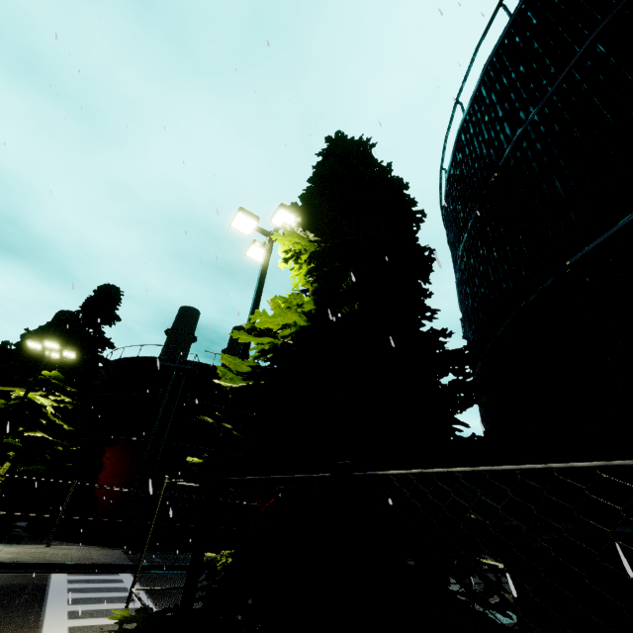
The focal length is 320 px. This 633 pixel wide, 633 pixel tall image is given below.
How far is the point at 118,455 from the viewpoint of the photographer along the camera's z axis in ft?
70.5

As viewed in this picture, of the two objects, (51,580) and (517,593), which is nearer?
(517,593)

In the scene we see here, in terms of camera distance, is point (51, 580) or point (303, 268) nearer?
point (303, 268)

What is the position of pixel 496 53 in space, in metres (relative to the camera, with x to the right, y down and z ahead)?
(4.11, -6.01, 7.24)

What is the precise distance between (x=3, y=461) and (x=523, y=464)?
82.0 ft

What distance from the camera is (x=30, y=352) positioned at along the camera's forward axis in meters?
23.9

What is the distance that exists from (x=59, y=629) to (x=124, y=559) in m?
8.88

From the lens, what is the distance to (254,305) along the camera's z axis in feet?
27.2

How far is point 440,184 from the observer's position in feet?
37.4

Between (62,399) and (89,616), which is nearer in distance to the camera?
(89,616)

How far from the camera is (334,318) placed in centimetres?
548

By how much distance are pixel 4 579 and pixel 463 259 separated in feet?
60.9

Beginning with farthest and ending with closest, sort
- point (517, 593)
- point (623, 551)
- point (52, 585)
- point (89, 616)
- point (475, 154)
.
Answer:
point (52, 585) > point (89, 616) > point (475, 154) > point (517, 593) > point (623, 551)

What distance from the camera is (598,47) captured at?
4.54 metres

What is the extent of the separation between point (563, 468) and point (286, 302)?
4.38 m

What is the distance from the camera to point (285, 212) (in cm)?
880

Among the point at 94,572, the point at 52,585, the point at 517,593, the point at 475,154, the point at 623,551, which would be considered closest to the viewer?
the point at 623,551

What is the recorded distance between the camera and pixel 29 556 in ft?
44.7

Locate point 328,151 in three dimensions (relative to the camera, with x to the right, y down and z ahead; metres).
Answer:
(0.40, -5.30, 10.19)

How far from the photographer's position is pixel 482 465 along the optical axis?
4.04 meters

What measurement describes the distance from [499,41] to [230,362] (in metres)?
9.16

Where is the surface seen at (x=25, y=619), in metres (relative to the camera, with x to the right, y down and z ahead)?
(-7.38, 7.68, 8.02)

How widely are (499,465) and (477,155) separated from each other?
690cm
